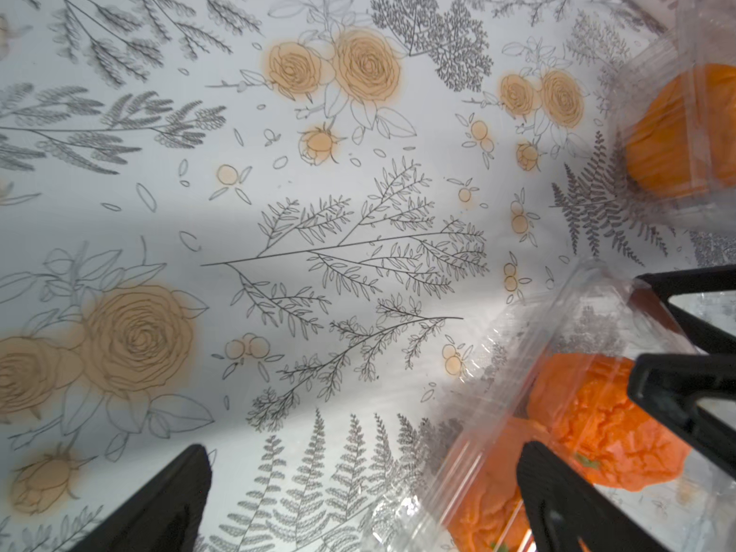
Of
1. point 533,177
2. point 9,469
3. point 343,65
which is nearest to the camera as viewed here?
point 9,469

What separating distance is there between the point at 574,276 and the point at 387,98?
0.531 ft

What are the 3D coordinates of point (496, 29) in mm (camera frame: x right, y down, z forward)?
(85, -154, 214)

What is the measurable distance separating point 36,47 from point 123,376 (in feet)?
0.434

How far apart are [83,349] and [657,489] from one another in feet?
1.138

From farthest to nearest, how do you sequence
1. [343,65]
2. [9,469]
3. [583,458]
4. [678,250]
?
[678,250] → [343,65] → [583,458] → [9,469]

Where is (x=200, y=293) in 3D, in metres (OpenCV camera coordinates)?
(-0.075, 0.007, 0.141)

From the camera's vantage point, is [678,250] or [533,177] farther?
[678,250]

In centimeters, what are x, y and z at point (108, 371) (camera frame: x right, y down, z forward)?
(-10.6, 3.6, 12.7)

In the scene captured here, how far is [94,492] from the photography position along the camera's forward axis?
0.122m

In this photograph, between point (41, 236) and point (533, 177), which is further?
point (533, 177)

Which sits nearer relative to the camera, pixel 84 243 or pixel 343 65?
pixel 84 243

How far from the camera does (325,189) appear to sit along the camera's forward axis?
0.165m

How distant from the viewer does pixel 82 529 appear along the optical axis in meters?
0.120

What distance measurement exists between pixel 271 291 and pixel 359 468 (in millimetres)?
92

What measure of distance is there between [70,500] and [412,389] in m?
0.149

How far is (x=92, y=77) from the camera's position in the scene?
0.134 m

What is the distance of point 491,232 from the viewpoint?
0.648ft

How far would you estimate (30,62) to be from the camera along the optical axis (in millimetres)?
128

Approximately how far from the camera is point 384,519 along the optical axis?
6.27 inches

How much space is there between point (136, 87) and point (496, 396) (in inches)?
9.22

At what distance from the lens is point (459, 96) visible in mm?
199

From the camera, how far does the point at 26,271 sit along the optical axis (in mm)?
121
